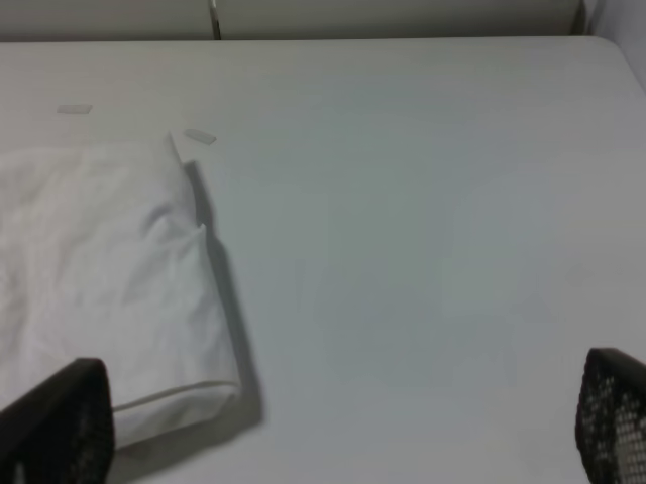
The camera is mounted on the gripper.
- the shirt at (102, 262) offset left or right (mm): left: 152
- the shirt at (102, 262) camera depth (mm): 417
